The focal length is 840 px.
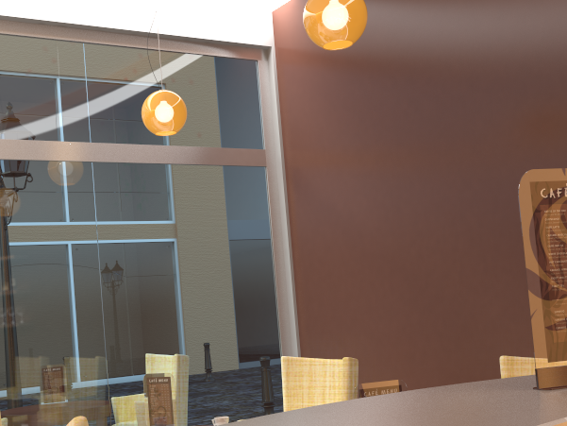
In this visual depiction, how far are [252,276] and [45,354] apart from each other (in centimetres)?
183

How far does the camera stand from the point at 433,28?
18.3 feet

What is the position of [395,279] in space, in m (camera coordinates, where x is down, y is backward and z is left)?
(0.46, -5.90, -0.78)

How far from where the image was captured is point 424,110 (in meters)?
5.66

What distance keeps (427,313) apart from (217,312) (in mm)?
1749

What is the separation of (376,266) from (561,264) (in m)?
4.45

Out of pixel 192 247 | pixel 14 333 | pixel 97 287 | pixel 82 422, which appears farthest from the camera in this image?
pixel 192 247

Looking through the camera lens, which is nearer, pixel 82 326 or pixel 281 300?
pixel 82 326

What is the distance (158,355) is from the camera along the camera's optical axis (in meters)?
6.21

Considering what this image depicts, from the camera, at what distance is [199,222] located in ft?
21.6

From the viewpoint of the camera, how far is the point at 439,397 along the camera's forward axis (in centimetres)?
157

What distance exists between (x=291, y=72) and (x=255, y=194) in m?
1.03

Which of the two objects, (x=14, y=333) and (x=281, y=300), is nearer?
(x=14, y=333)

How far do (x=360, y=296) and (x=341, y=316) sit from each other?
0.30 meters

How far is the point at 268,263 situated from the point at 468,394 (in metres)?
5.33

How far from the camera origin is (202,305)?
6484mm

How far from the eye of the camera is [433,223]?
220 inches

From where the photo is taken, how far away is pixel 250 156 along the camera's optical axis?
22.8ft

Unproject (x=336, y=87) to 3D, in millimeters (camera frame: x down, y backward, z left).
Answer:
(-945, -6458, -394)

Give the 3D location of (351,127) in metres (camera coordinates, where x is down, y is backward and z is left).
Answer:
(-0.63, -6.31, -0.50)

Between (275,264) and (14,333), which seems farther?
(275,264)

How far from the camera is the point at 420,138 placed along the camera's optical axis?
5.70 m

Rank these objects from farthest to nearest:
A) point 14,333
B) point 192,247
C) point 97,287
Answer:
point 192,247 → point 97,287 → point 14,333
